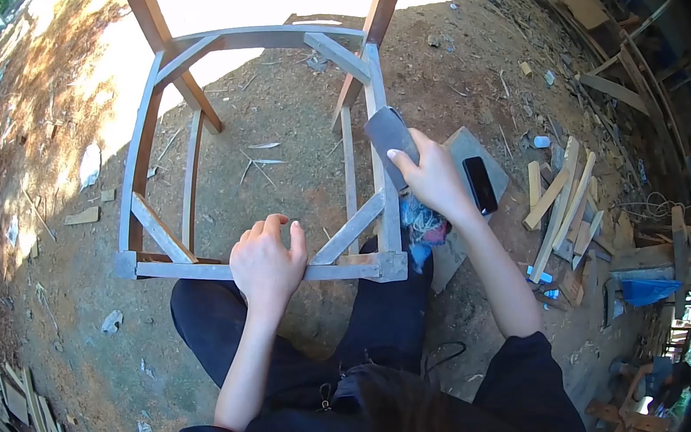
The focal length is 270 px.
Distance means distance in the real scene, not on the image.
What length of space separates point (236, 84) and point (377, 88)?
0.627 metres

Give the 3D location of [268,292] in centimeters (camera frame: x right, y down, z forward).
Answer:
(-8.2, 8.2, 27.4)

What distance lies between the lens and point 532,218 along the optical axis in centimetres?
87.6

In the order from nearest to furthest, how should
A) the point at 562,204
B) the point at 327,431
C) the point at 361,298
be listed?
1. the point at 327,431
2. the point at 361,298
3. the point at 562,204

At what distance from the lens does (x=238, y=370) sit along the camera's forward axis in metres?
0.268

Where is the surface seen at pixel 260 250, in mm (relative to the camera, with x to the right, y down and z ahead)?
(-91, 37, 279)

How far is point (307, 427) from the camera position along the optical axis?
24.4cm

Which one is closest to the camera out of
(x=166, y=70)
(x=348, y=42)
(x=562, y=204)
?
(x=166, y=70)

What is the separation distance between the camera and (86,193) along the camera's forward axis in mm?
618

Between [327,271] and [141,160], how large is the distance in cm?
31.0

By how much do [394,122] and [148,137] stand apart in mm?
360

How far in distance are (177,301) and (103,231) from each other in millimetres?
491

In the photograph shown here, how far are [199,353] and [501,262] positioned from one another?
530 mm

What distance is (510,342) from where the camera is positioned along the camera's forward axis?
0.275m

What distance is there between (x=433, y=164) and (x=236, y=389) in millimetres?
350

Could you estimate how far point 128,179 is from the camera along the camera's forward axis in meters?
0.283

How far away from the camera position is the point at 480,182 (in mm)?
742

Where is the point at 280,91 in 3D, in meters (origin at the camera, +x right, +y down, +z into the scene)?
(-0.210, -0.414, 0.808)

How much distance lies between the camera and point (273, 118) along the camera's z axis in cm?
78.4

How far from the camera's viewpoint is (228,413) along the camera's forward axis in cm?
24.3

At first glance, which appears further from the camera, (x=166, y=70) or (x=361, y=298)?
(x=361, y=298)

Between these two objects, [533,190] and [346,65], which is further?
[533,190]

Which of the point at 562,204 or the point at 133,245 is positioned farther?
the point at 562,204
